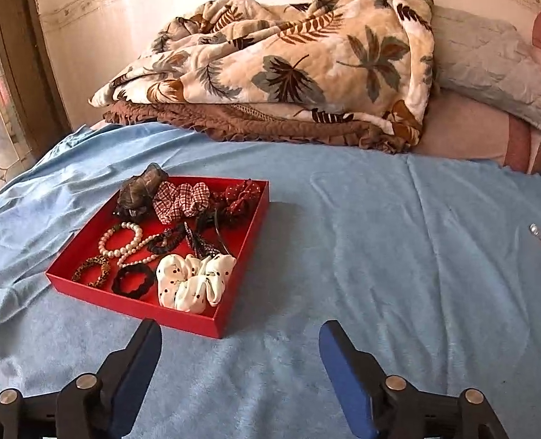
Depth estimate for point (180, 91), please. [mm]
The camera is 591 millimetres from point (180, 91).
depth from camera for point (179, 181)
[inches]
Approximately 17.3 inches.
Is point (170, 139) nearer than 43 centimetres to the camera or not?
no
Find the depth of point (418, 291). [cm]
Close to 29.2 centimetres.
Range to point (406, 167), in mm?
It's roughly 511 millimetres from the lens.
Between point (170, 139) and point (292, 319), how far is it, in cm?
Approximately 50.6 centimetres.
